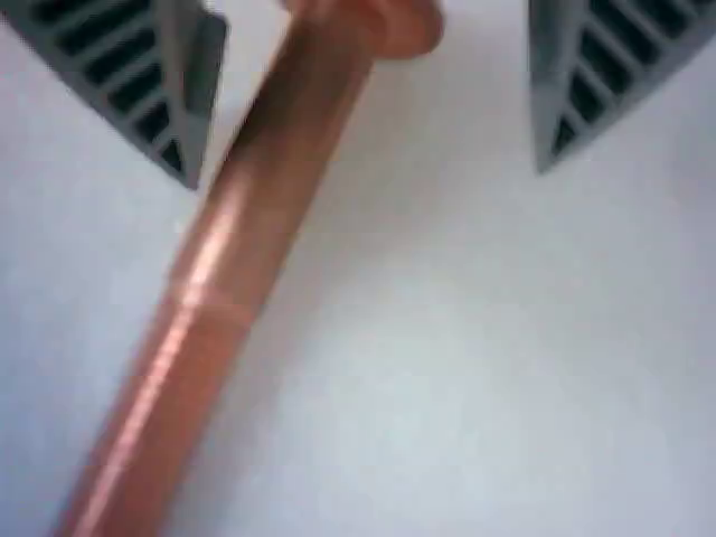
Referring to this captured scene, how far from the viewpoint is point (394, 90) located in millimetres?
139

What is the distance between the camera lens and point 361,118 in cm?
14.2

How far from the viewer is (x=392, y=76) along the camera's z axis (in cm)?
13.8

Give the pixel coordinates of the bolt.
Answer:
(256, 235)

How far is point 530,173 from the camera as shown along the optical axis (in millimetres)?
143

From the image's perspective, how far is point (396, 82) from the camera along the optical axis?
13.8 centimetres

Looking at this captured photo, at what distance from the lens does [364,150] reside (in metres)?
0.14

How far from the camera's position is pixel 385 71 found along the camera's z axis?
5.43 inches
